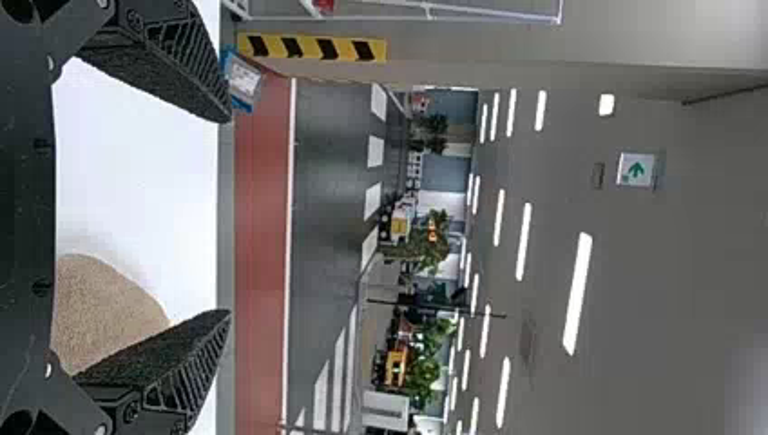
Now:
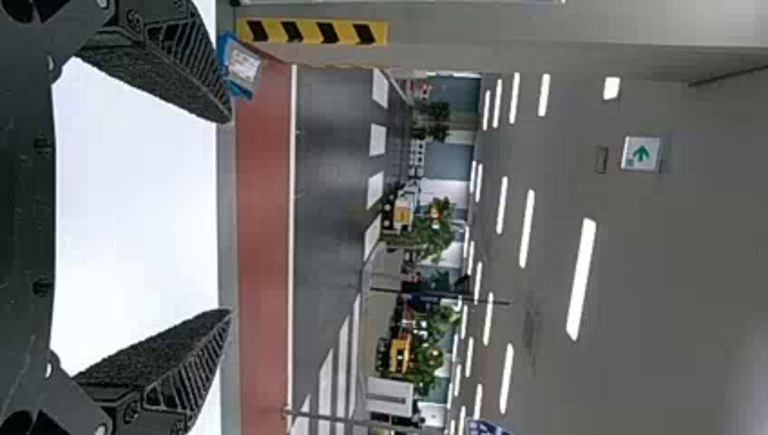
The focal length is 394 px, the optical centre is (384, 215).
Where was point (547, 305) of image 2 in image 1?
[544, 319]
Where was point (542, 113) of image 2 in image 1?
[539, 127]
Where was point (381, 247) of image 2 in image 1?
[378, 258]
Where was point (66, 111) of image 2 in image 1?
[74, 144]
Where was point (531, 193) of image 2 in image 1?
[528, 206]
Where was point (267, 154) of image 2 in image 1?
[265, 167]
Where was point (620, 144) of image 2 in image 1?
[615, 160]
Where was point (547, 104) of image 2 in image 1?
[544, 119]
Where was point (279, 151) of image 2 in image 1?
[278, 163]
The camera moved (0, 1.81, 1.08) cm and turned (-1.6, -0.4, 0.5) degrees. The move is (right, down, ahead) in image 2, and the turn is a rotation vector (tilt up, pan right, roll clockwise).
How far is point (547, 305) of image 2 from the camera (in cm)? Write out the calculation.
Same point in image 1: (544, 319)
Lens distortion: small
With the camera's turn undone = (544, 319) rotated by (1.6, 0.4, -0.5) degrees = (547, 306)
Disparity in y = 306 - 305 = 1 px, too small to triangulate
Estimated depth ≈ 503.7 cm
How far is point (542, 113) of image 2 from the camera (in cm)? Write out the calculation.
Same point in image 1: (539, 127)
Lens distortion: small
With the camera's turn undone = (539, 127) rotated by (1.6, 0.4, -0.5) degrees = (542, 114)
Disparity in y = 114 - 113 = 1 px, too small to triangulate
Estimated depth ≈ 602.6 cm
